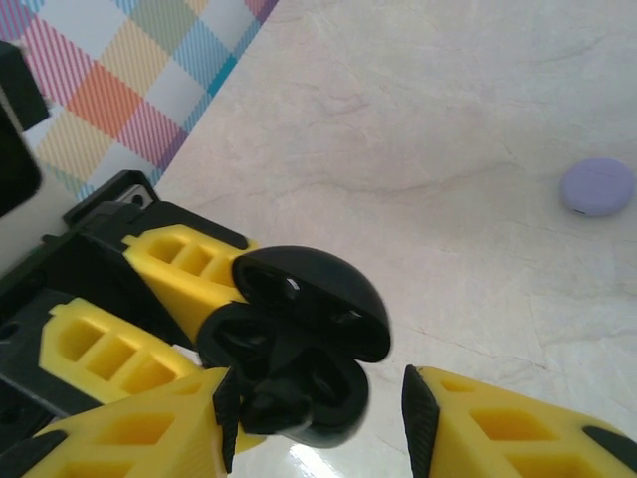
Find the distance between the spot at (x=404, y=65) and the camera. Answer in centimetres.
The camera is 49.1 centimetres from the spot at (x=404, y=65).
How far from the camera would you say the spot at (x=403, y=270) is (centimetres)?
It's about 38.6 centimetres away.
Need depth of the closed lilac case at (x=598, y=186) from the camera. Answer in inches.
Maybe 12.2 inches.
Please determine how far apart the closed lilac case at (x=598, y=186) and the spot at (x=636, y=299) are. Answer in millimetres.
They're about 90 millimetres apart.
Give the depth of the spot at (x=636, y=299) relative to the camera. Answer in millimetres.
I'd say 284 millimetres.
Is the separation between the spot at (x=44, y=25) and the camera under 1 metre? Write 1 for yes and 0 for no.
1
